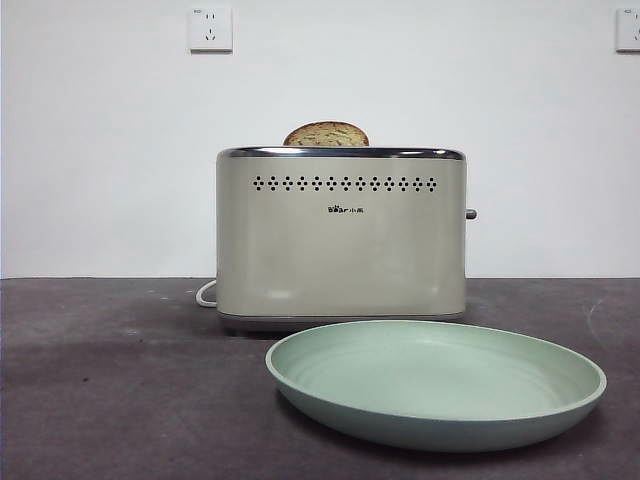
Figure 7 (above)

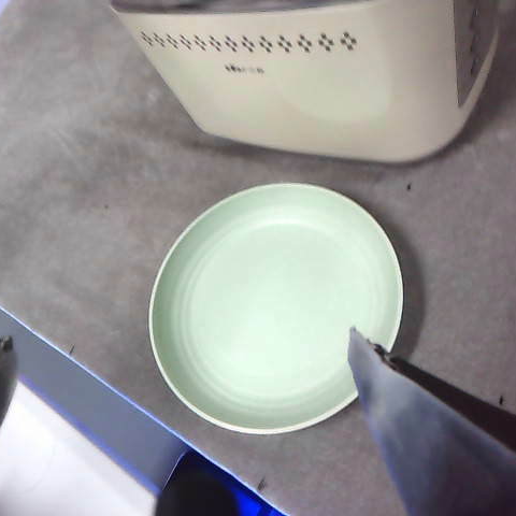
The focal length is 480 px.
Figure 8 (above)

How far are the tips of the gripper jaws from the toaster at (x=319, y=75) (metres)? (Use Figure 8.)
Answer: 0.244 m.
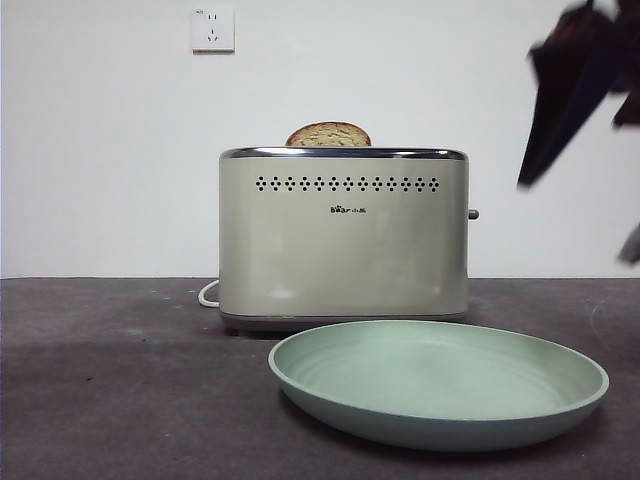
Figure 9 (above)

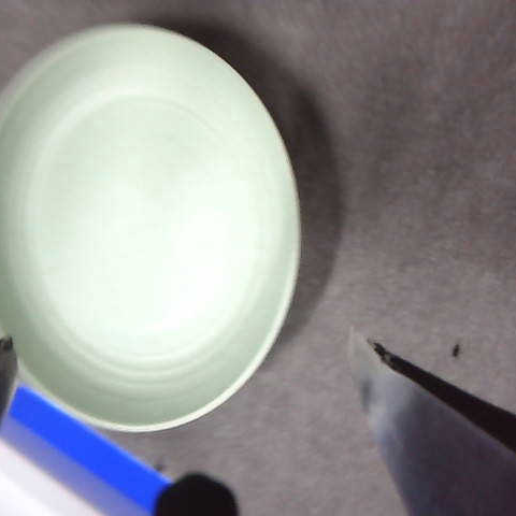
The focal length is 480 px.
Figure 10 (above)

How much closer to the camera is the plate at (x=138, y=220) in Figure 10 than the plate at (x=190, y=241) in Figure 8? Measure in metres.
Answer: 0.166 m.
